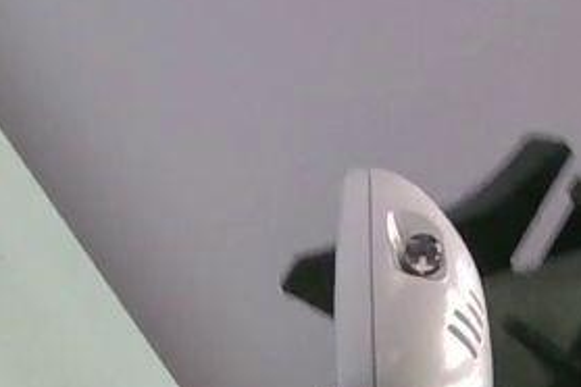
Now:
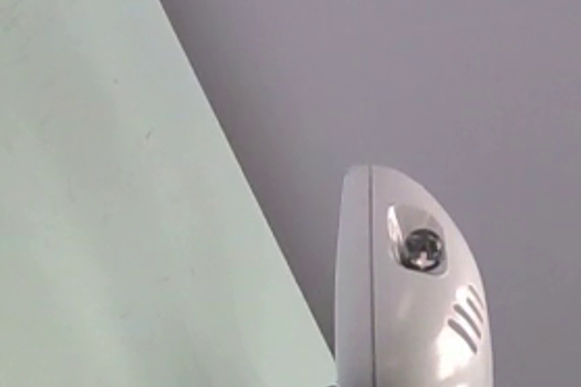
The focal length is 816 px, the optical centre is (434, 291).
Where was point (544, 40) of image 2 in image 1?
[393, 114]
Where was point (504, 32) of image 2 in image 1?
[354, 112]
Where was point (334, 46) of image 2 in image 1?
[187, 150]
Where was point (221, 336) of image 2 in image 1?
out of view
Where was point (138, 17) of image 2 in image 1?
out of view
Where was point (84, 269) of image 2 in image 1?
out of view
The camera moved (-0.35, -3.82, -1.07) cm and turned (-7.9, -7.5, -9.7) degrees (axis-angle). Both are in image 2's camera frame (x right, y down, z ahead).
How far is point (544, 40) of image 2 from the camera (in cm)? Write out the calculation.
Match in image 1: (393, 114)
Lens distortion: small
Without the rotation = (393, 114) rotated by (7.9, 7.5, 9.7) degrees = (542, -4)
Shift in y = -4 − 40 = -44 px
Pixels from centre = -4 − 291 = -295 px
Depth = (focal length × move down − pixels from centre × move ahead) / shift = (816 × (-3.82) − (-295) × (-1.07)) / (-44) = (-3117.12 − 315.65) / (-44) = -3432.77 / (-44) = 78.0 cm
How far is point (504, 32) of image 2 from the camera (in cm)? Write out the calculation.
Match in image 1: (354, 112)
Lens distortion: small
Without the rotation = (354, 112) rotated by (7.9, 7.5, 9.7) degrees = (502, -12)
Shift in y = -12 − 32 = -44 px
Pixels from centre = -12 − 291 = -303 px
Depth = (focal length × move down − pixels from centre × move ahead) / shift = (816 × (-3.82) − (-303) × (-1.07)) / (-44) = (-3117.12 − 324.21) / (-44) = -3441.33 / (-44) = 78.2 cm
